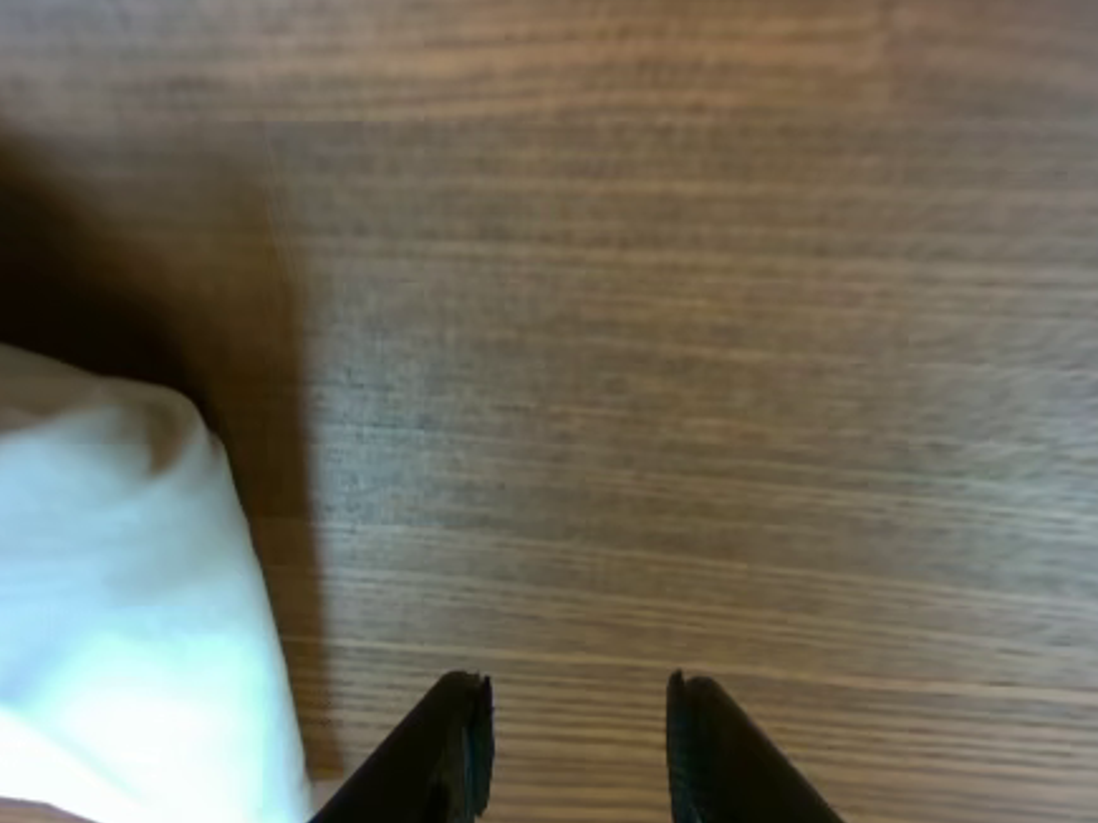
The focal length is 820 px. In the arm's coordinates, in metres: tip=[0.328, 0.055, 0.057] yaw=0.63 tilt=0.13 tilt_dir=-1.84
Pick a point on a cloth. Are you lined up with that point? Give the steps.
Cloth: pixel (34, 655)
Going straight down, the gripper lands at: (616, 419)
Gap right in the image ≈ -0.103 m
Gap up in the image ≈ -0.035 m
Image right, in the arm's axes = (cos(yaw), sin(yaw)) = (cos(0.63), sin(0.63)) = (0.808, 0.589)
Image up, in the arm's axes = (-sin(yaw), cos(yaw)) = (-0.589, 0.808)
Move = gap right · image right + gap up · image up = -0.103 · (0.808, 0.589) + (-0.035) · (-0.589, 0.808) = (-0.063, -0.089) m
New position = tip + move = (0.328, 0.055) + (-0.063, -0.089) = (0.265, -0.034) m
Length of the move = √((-0.063)² + (-0.089)²) = 0.109 m
Lined up (within 0.02 m)? 0.109 ≥ 0.02, so no
